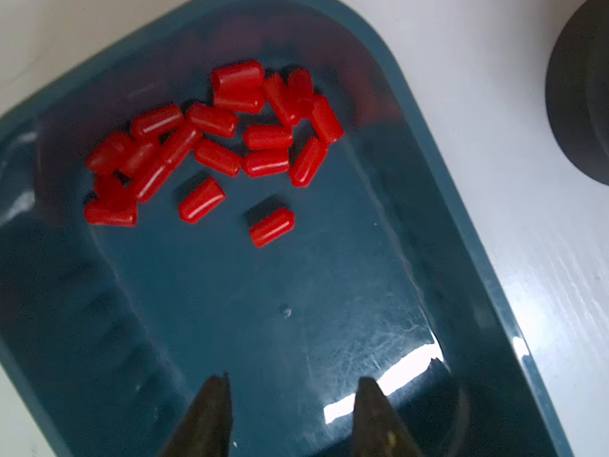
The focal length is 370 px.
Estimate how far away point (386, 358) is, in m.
0.198
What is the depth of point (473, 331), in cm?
15.8
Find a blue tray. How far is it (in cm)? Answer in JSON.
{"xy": [114, 313], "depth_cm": 18.2}
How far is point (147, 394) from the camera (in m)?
0.180
